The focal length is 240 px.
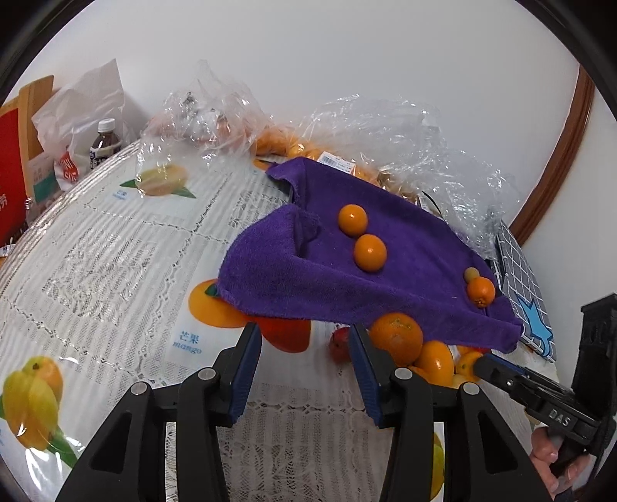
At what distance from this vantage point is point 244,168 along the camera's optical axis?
293 millimetres

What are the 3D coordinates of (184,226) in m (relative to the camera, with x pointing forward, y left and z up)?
(0.181, 0.102, 0.036)

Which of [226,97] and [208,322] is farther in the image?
[226,97]

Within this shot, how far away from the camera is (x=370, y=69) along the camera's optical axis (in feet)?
1.065

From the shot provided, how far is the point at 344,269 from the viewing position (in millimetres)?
212

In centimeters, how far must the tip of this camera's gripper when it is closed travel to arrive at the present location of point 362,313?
5.6

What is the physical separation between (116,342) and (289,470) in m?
0.117

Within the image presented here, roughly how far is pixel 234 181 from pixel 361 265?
17.6cm

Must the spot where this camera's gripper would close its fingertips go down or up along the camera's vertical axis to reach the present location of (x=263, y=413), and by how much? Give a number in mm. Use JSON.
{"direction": "down", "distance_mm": 43}

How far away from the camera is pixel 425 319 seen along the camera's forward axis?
17.4 cm

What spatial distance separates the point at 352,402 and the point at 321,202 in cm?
22.5

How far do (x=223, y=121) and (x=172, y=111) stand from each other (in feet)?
0.232

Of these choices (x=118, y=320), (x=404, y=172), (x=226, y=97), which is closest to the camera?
(x=118, y=320)

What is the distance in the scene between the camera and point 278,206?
25.5 centimetres

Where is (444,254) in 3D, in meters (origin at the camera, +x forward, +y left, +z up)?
(0.333, -0.223, 0.023)

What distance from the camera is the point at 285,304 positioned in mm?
154

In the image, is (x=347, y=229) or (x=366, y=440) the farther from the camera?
(x=347, y=229)

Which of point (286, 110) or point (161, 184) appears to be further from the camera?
point (286, 110)

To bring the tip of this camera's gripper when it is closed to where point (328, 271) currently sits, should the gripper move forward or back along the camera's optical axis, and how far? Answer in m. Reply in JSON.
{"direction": "forward", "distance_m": 0.020}

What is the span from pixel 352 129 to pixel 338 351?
0.381 meters

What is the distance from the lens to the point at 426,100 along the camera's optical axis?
0.357 m

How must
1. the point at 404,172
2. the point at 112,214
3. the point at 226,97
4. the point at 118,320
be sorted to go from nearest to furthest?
the point at 118,320 → the point at 112,214 → the point at 226,97 → the point at 404,172

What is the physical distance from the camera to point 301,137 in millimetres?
359

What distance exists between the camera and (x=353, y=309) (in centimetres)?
16.6

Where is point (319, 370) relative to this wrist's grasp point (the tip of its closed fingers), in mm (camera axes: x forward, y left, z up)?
(10, -9, -29)

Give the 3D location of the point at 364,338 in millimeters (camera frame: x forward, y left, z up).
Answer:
(102, -27, -32)

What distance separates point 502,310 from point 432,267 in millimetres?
134
